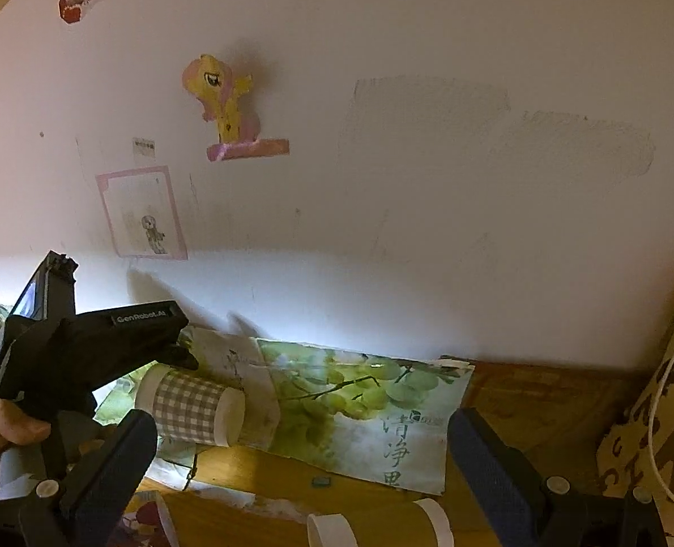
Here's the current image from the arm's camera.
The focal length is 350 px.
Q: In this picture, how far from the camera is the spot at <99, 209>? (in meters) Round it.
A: About 0.22 meters
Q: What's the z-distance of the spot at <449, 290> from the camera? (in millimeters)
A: About 204 millimeters
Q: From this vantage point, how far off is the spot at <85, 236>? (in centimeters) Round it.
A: About 24 centimeters
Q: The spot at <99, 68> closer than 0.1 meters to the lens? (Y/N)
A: N
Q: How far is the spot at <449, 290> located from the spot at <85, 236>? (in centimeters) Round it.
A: About 28 centimeters
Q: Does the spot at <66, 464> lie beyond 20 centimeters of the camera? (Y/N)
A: N
